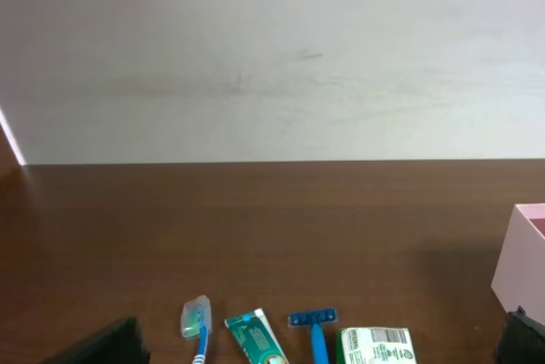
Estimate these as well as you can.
Still short of the blue razor @ 313,318 after the jaws advance 10 inches straight ahead?
Options: No | Yes
No
Is the green toothpaste tube @ 249,327 to the gripper's left or to its right?
Options: right | left
left
Check whether the blue-white toothbrush @ 196,309 sits less than 20 inches away from the jaw tips.
Options: Yes | No
Yes
How deep is the green toothpaste tube @ 249,327 relative to the fingertips, in the gripper's pointing direction?
Options: 2.8 inches | 0.6 inches | 6.2 inches | 1.3 inches
6.2 inches
